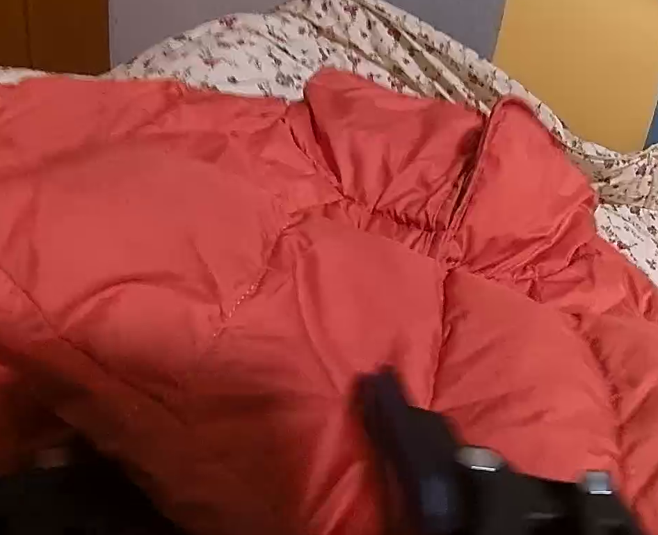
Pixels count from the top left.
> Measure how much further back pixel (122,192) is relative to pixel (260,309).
approximately 0.8 inches
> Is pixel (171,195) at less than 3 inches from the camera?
no
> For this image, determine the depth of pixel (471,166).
approximately 8.2 inches
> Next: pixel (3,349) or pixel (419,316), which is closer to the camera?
pixel (3,349)
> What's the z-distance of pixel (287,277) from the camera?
approximately 5.4 inches
